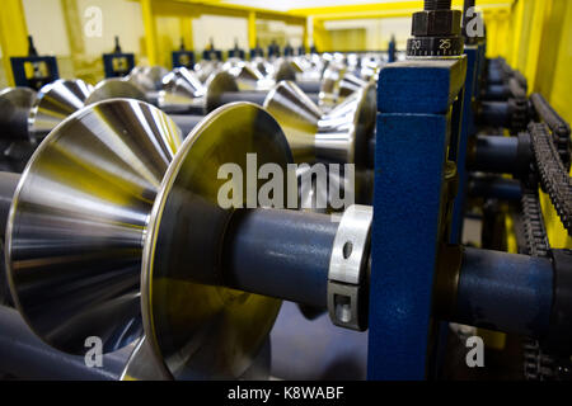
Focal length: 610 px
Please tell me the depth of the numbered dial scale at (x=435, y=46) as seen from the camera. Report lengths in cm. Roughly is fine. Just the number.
38
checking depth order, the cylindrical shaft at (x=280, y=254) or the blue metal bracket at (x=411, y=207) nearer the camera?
blue metal bracket
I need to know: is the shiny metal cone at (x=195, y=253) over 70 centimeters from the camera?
no
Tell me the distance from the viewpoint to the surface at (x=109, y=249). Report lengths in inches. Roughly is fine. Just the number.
20
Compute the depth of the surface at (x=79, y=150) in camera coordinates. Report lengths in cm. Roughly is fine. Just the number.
52
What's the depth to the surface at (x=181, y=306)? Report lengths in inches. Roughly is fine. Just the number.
18
